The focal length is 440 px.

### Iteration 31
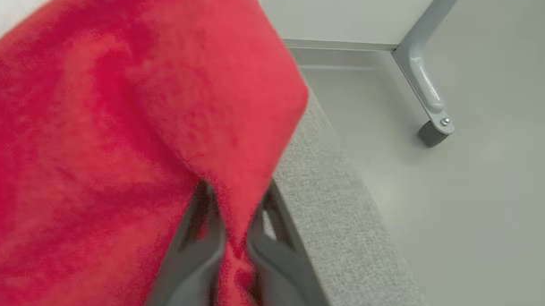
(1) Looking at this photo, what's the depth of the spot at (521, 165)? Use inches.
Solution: 34.0 inches

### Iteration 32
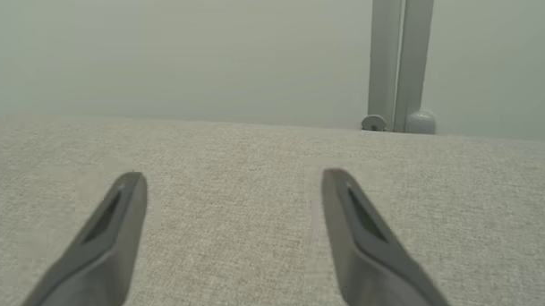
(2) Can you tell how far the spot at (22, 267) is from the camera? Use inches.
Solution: 9.0 inches
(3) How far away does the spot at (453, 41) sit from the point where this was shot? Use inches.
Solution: 20.5 inches
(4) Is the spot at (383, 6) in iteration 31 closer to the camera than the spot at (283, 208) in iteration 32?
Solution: nope
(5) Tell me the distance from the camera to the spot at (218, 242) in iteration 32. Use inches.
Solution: 9.4 inches
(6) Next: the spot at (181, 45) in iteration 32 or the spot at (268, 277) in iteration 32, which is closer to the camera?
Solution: the spot at (268, 277) in iteration 32
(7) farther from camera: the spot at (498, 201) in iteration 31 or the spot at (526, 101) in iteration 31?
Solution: the spot at (526, 101) in iteration 31
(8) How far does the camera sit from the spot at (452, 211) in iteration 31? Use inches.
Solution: 29.4 inches
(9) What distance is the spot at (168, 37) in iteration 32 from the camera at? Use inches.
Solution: 24.1 inches
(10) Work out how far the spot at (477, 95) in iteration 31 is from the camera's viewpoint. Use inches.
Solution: 37.1 inches
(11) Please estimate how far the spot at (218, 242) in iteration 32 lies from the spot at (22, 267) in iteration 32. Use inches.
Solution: 4.3 inches
